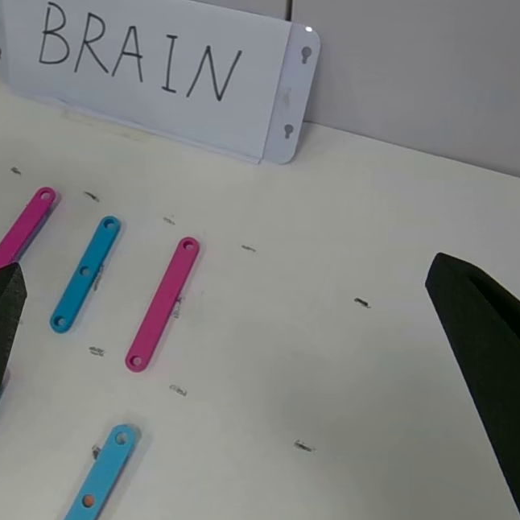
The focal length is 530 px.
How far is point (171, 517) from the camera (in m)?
0.380
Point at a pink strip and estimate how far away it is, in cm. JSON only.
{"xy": [154, 323], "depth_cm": 43.8}
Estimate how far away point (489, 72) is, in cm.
39.4
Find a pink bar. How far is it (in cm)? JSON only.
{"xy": [8, 252], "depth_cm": 48.0}
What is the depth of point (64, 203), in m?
0.508
